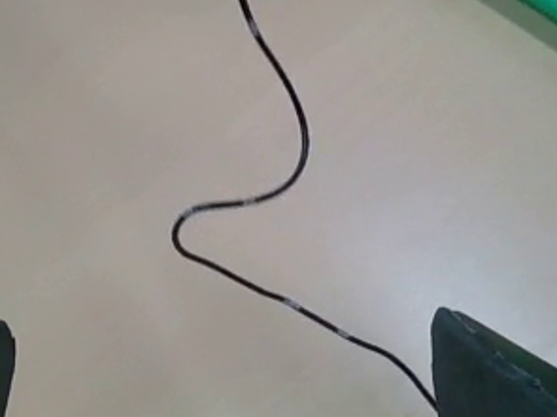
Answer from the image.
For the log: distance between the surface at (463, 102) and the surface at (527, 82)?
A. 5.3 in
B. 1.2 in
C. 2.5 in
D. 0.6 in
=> B. 1.2 in
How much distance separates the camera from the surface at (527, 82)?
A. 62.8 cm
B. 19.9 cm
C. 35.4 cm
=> C. 35.4 cm
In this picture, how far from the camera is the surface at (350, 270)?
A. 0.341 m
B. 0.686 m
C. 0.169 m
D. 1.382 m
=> A. 0.341 m
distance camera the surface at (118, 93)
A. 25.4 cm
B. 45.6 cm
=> B. 45.6 cm
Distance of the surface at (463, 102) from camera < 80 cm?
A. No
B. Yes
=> B. Yes
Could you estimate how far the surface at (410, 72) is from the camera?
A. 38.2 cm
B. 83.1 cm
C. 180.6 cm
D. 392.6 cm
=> A. 38.2 cm
